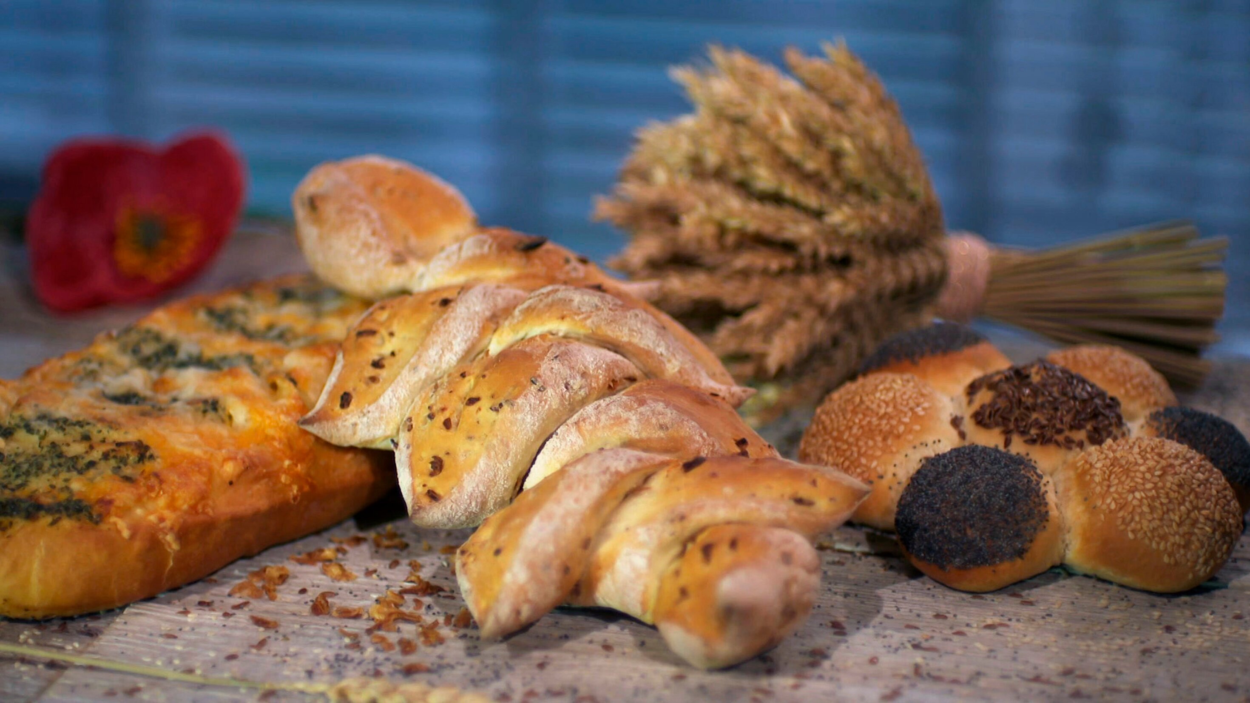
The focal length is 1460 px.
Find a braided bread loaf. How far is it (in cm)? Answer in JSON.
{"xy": [559, 422], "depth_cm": 53.2}
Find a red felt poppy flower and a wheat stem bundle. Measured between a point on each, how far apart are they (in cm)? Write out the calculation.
Red felt poppy flower: at (129, 217), depth ≈ 85.8 cm
Wheat stem bundle: at (1119, 295), depth ≈ 74.8 cm
Difference in the image plane ≈ 54.7 cm
Depth difference = 85.8 - 74.8 = 11.0 cm
Distance = √(difference in the image plane² + depth difference²) = √(54.7² + 11.0²) = 55.8 cm
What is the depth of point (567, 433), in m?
0.53
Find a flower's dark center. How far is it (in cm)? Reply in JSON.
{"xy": [154, 242], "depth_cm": 86.1}
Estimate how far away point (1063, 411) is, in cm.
58.2
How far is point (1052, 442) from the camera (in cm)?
57.9
